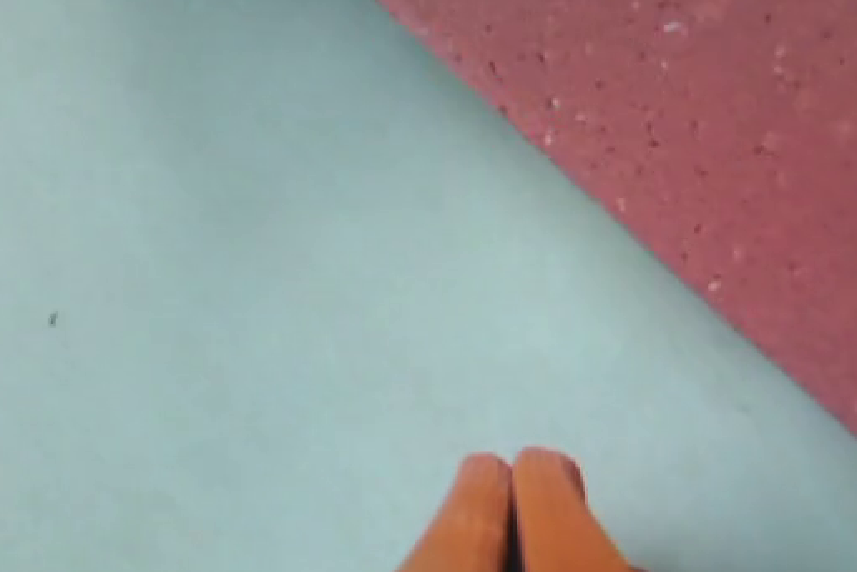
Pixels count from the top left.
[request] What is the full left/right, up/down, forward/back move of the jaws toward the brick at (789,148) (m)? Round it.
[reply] Shift 0.04 m to the right, 0.05 m up and 0.03 m forward.
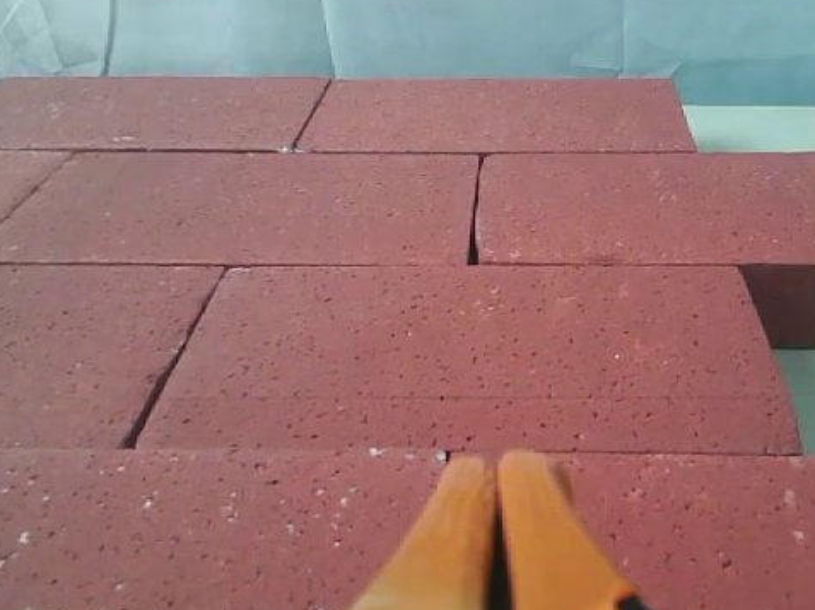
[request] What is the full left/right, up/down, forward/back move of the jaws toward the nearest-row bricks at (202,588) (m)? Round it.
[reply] Shift 0.09 m to the left, 0.10 m down and 0.10 m forward.
